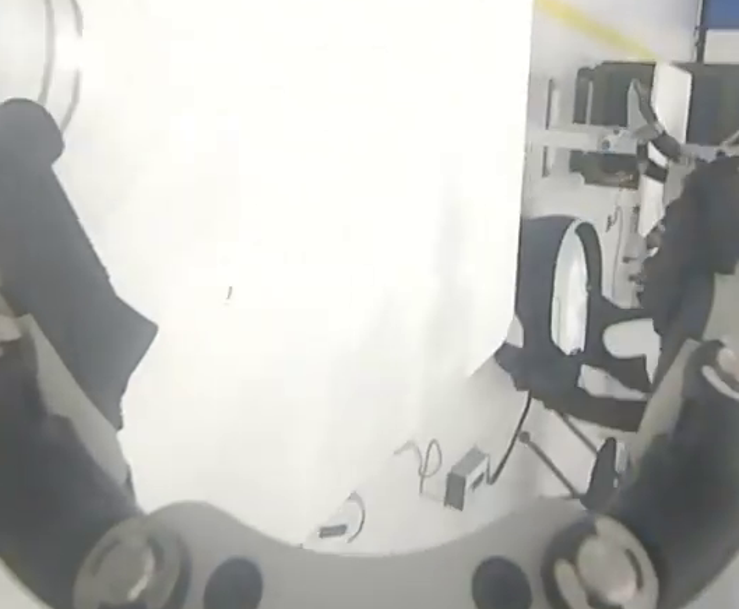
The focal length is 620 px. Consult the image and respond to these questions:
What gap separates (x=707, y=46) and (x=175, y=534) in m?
6.63

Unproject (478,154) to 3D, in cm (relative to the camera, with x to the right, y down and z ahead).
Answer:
(12.0, -16.7, 65.6)

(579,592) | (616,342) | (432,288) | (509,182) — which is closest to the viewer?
(579,592)

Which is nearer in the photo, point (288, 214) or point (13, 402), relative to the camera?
point (13, 402)

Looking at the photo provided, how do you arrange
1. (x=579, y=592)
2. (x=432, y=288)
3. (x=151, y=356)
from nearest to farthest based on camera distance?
1. (x=579, y=592)
2. (x=151, y=356)
3. (x=432, y=288)

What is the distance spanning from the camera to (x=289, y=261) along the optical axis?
16.62 inches

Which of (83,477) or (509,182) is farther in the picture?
(509,182)

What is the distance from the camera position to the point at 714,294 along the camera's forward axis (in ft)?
0.32

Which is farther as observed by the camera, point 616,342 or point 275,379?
point 616,342

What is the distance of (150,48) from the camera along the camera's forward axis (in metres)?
0.29

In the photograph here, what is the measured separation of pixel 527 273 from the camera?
2543mm

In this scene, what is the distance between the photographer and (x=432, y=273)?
0.62 m

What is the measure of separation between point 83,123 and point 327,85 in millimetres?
186

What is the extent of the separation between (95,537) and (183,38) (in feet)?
0.94

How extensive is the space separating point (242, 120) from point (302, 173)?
0.228 ft

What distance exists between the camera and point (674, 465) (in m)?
0.08

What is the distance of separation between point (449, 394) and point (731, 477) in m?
0.63

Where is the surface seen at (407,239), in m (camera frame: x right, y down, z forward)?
(0.035, -0.063, 0.556)

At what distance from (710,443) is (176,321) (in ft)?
1.00

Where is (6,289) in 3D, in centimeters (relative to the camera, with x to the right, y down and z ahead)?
(-5.0, -0.3, 9.0)

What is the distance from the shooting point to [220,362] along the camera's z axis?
38.9 centimetres

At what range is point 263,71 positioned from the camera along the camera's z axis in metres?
0.36

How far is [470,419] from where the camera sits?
2752 millimetres
